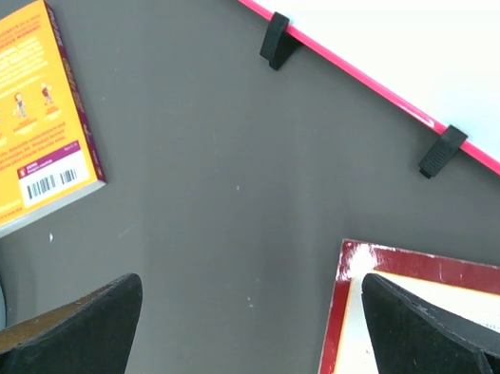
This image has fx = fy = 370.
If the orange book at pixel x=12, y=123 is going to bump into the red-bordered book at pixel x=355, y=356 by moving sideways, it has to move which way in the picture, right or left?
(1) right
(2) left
1
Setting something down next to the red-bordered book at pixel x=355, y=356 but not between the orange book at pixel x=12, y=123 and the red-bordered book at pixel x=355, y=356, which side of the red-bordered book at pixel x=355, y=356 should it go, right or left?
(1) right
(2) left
1
